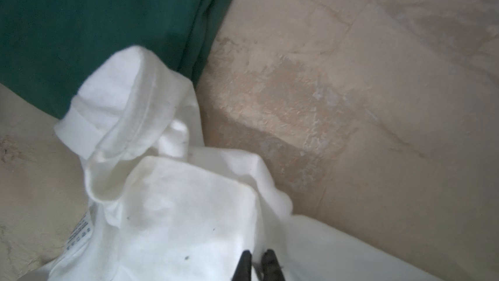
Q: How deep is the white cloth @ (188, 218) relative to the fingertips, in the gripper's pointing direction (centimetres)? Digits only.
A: 3.3
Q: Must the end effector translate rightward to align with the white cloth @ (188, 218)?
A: No.
